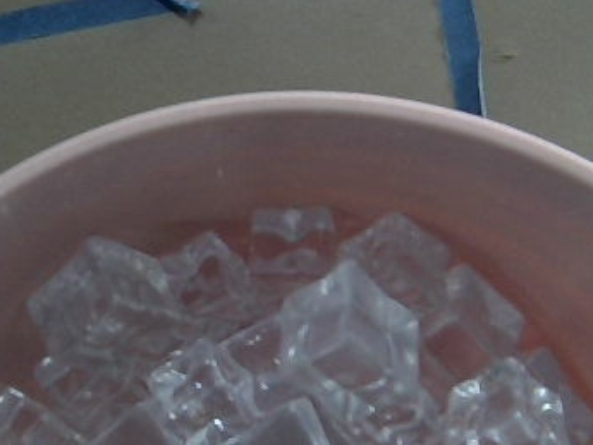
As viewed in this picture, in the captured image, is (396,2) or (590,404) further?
(396,2)

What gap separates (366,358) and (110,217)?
62 millimetres

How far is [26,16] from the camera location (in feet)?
0.818

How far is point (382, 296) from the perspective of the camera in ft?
0.564

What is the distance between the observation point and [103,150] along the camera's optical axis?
13.8 centimetres

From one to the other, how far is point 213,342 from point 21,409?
4.7cm

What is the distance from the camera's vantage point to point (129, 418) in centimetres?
17.2

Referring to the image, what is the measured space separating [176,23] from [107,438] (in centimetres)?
13.4

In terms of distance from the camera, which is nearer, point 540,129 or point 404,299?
point 404,299

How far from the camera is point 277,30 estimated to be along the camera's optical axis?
0.810 feet

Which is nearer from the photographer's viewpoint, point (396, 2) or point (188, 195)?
point (188, 195)

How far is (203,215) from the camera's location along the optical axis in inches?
6.77

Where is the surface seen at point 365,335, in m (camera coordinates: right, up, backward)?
(0.015, -0.024, -0.171)

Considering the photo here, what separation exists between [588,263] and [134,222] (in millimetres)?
90

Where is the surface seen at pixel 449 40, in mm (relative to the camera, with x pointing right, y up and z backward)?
(45, 54, -245)

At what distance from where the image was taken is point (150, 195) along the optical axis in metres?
0.159

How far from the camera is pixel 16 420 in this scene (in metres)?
0.174

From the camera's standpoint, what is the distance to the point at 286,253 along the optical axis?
0.177 meters

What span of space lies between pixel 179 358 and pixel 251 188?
4.2 cm

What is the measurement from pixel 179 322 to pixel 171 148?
4.6 cm

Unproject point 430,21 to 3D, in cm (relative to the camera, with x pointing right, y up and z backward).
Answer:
(4.0, 6.0, -24.6)
